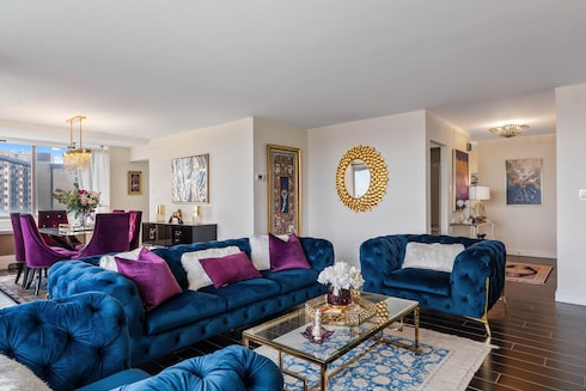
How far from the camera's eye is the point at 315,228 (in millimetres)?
6361

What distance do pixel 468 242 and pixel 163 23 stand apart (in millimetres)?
3542

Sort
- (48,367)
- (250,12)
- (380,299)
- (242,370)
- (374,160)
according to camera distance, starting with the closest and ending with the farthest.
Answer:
(242,370) → (48,367) → (250,12) → (380,299) → (374,160)

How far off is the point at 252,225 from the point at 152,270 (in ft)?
9.10

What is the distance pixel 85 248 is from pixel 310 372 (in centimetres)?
355

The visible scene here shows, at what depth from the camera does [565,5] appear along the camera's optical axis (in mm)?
2258

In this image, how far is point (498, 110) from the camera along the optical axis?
4984mm

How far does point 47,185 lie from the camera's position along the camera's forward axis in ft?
24.6

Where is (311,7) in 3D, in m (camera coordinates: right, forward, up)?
(0.12, 2.36, 1.21)

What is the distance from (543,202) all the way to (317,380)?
6.73 meters

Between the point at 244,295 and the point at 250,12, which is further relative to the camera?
the point at 244,295

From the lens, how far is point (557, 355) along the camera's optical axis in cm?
264

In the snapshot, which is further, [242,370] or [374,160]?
[374,160]

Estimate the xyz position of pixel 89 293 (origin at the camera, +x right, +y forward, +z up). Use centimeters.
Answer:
(-95, 175, -46)

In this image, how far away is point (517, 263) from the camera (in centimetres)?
619

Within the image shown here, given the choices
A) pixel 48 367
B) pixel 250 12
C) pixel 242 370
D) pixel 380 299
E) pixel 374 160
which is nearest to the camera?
pixel 242 370

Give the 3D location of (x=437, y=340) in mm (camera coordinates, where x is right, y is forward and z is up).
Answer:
(1227, 2991, -1231)

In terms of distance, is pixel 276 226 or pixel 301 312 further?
pixel 276 226

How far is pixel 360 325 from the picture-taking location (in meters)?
2.37

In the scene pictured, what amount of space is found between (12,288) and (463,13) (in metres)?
6.24

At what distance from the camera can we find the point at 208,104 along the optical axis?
481 cm

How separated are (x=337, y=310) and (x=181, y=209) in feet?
16.5

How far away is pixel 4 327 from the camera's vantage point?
1429 mm
